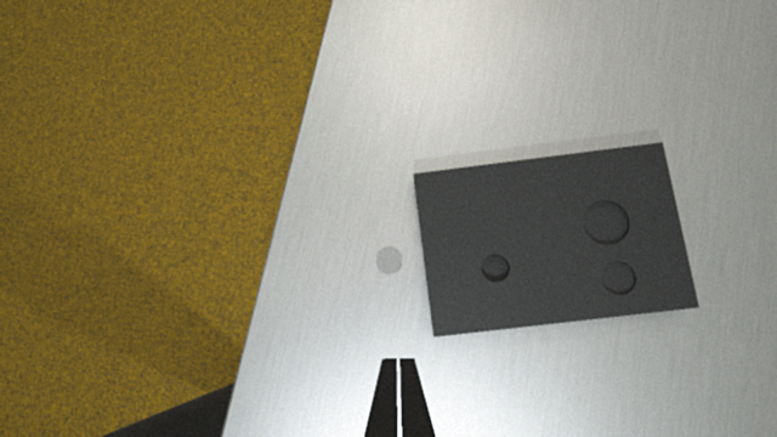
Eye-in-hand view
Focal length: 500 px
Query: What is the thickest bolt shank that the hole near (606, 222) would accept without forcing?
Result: roughly 30mm
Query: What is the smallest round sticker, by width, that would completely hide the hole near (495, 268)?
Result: roughly 19mm
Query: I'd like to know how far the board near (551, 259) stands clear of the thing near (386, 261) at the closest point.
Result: roughly 15mm
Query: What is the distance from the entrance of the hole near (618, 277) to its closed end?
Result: roughly 3mm
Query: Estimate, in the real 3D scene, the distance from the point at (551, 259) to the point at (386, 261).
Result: roughly 112mm
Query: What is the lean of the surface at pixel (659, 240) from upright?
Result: roughly 90°
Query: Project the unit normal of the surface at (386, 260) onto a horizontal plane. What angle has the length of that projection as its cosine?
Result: roughly 90°
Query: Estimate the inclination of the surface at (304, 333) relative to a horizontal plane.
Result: roughly 0°
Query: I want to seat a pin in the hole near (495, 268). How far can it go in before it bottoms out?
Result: roughly 7mm
